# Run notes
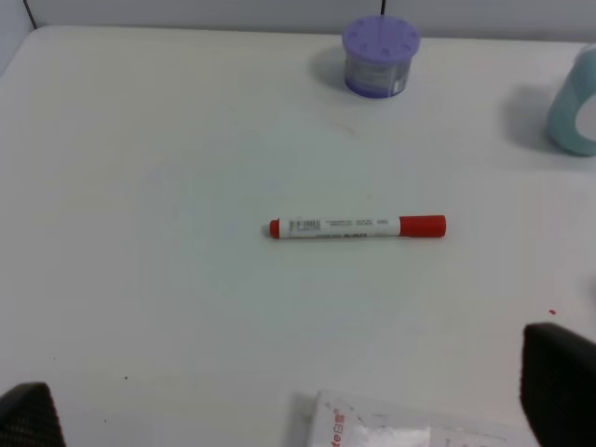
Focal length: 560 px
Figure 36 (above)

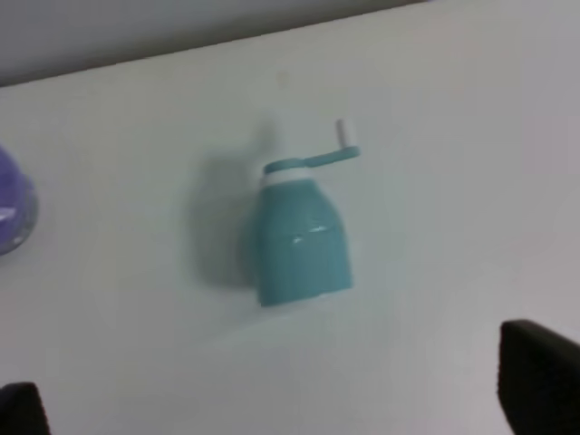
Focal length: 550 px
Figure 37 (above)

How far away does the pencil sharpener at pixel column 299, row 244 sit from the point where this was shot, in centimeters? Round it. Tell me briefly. Around 31 centimetres.
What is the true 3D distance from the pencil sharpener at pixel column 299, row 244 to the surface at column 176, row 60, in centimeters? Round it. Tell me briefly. Just about 18 centimetres.
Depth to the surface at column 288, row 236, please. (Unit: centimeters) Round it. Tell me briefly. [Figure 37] That's 31 centimetres.
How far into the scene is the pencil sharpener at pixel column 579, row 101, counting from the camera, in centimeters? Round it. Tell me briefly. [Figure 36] It's roughly 46 centimetres from the lens.
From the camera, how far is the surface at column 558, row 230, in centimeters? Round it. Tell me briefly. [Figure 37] Around 41 centimetres.
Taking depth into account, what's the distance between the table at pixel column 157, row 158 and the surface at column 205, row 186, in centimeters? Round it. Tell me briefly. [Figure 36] Just about 5 centimetres.
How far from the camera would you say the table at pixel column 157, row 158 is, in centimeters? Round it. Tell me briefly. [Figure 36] Looks like 48 centimetres.
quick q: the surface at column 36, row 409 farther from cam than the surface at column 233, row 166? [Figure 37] no
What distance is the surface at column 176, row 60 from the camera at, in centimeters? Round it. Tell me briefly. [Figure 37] I'd say 40 centimetres.
